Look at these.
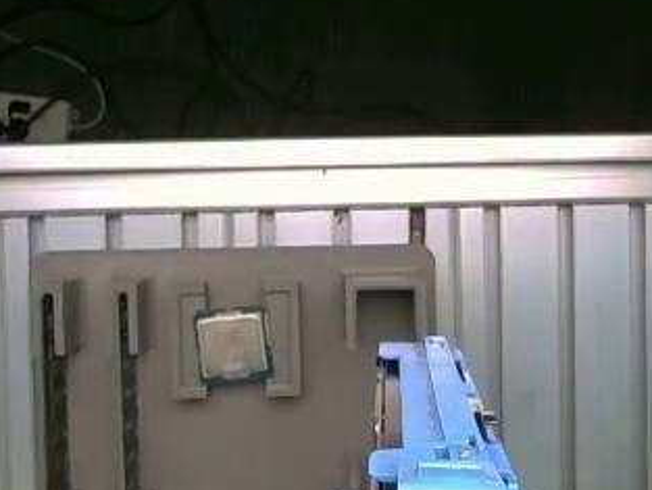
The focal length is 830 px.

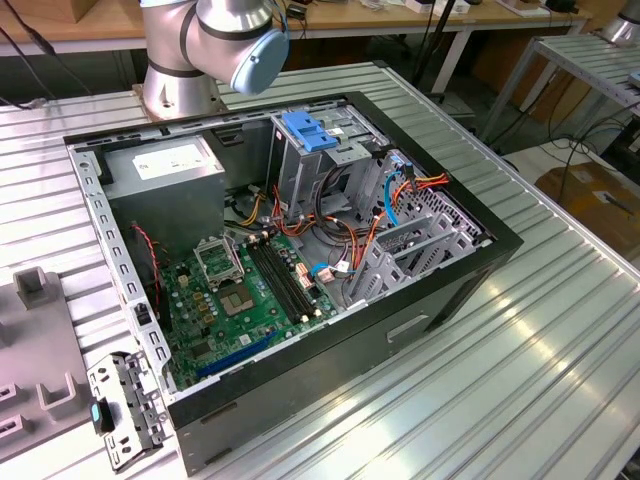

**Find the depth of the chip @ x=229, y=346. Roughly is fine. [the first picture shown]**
approx. 16 in

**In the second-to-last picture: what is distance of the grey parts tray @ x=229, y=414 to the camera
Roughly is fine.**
approx. 17 in

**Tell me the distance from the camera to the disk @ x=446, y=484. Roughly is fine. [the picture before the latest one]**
approx. 5 in

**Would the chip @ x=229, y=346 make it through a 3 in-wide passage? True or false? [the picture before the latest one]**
true

